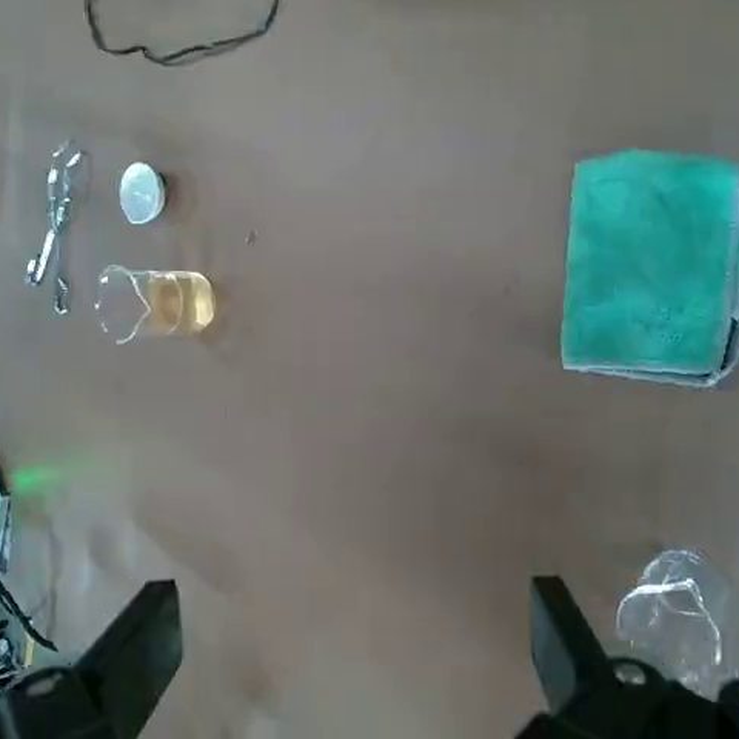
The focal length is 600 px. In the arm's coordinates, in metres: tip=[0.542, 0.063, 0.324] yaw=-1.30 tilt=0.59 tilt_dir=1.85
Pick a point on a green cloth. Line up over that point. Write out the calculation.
Green cloth: pixel (662, 224)
Where the gripper would land: (636, 401)
Error right in the image ≈ 0.017 m
Error up in the image ≈ 0.121 m
Image right, in the arm's axes = (cos(yaw), sin(yaw)) = (cos(-1.30), sin(-1.30)) = (0.267, -0.964)
Image up, in the arm's axes = (-sin(yaw), cos(yaw)) = (0.964, 0.267)
Move = error right × image right + error up × image up = 0.017 × (0.267, -0.964) + 0.121 × (0.964, 0.267) = (0.121, 0.016) m
New position = tip + move = (0.542, 0.063) + (0.121, 0.016) = (0.663, 0.079) m
Distance to move = √(0.121² + 0.016²) = 0.122 m
Lined up before moving (within 0.02 m)? 0.122 ≥ 0.02, so no
